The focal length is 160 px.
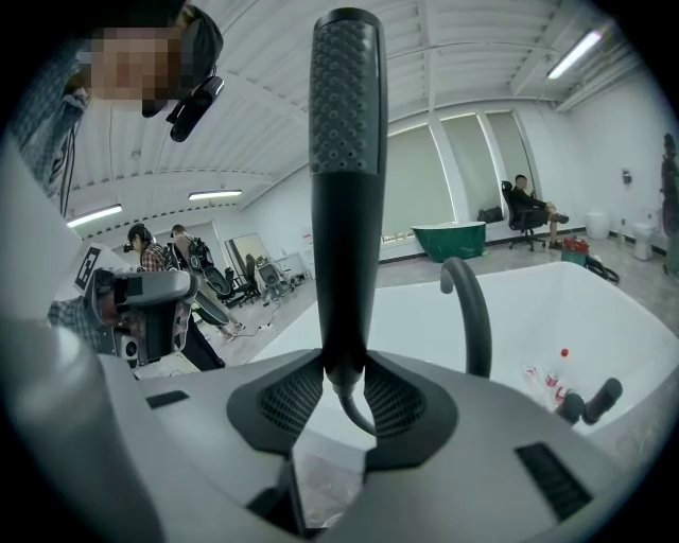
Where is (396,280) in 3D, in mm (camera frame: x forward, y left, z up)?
(2436, -850, -162)

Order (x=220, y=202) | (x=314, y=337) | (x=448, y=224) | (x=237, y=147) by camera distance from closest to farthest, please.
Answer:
(x=314, y=337) < (x=237, y=147) < (x=448, y=224) < (x=220, y=202)

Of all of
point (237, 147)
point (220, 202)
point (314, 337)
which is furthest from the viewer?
point (220, 202)

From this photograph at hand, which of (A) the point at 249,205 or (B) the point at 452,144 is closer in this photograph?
(B) the point at 452,144

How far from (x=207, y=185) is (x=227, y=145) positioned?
124.4 centimetres

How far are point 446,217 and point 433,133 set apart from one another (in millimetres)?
1699

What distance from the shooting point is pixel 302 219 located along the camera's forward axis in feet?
12.939

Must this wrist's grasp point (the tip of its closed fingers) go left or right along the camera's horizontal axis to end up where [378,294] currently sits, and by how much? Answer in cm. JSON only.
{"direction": "right", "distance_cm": 21.3}

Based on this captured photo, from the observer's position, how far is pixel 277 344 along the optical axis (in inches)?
26.33

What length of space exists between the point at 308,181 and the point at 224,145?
2.022 meters

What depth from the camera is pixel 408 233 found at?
323.8cm

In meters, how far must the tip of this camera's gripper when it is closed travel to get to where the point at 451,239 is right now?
2.794

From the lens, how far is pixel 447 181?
2.541m

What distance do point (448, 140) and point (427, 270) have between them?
8.301 feet

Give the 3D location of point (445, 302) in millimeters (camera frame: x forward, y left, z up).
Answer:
(723, -522, -165)

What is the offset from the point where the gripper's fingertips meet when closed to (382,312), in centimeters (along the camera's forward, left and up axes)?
(68.6, -21.4, -16.3)

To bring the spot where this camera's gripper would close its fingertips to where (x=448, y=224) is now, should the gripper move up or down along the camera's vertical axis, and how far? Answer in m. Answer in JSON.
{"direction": "up", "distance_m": 0.951}

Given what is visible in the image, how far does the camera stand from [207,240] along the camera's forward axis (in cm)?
374.3

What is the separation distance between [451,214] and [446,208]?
0.549ft

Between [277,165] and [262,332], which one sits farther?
[277,165]

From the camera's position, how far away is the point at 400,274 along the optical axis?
2.625m

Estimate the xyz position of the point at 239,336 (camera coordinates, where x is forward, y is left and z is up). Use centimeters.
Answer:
(212.2, 158.6, -102.8)

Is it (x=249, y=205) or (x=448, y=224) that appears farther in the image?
(x=249, y=205)

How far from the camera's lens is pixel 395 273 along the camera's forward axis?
2.757 m

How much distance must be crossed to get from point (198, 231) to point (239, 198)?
5.069ft

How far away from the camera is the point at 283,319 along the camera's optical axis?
7.507ft

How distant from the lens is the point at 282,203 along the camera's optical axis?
13.164ft
